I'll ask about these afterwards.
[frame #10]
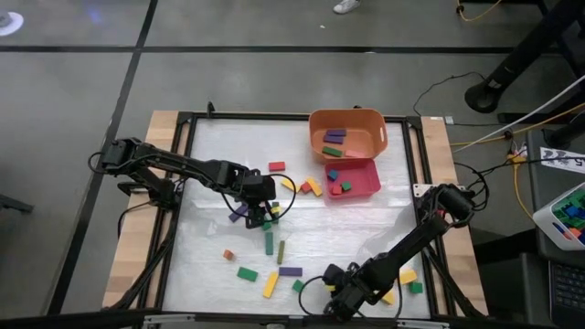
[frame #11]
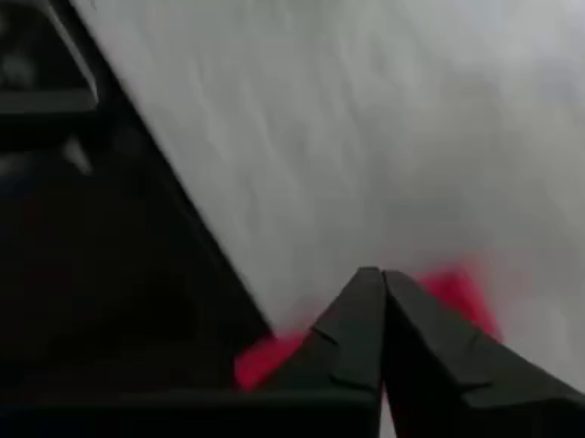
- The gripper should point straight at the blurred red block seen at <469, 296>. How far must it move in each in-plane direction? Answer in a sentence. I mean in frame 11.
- For a straight-on approach to the blurred red block seen at <469, 296>, shift the end effector 1.0 inches right and 0.6 inches down.
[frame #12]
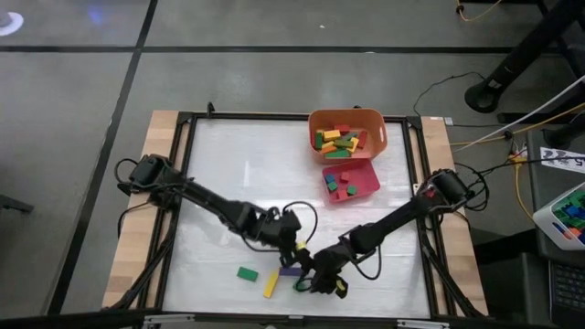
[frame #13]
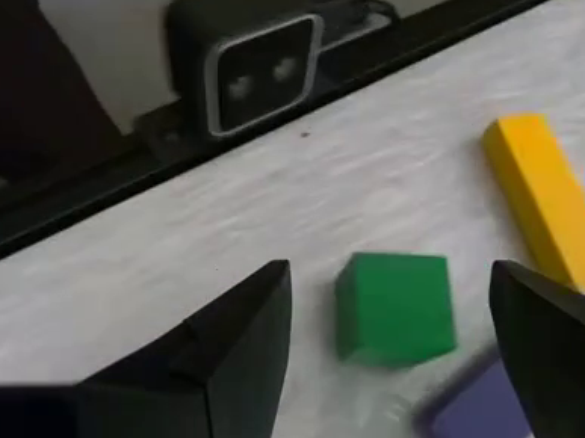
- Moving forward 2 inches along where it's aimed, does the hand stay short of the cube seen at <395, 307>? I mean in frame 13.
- nope
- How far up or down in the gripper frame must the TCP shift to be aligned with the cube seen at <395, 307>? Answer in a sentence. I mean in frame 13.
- In the tool frame, the up-or-down offset from the tool line to the cube seen at <395, 307> is 0.9 inches down.
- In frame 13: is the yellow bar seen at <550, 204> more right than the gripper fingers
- yep
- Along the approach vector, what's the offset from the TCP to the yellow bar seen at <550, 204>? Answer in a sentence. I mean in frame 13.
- The gripper's remaining advance to be level with the yellow bar seen at <550, 204> is 3.3 inches.
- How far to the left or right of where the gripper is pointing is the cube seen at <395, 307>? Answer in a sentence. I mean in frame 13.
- The side offset from the fingertips to the cube seen at <395, 307> works out to 0.2 inches right.
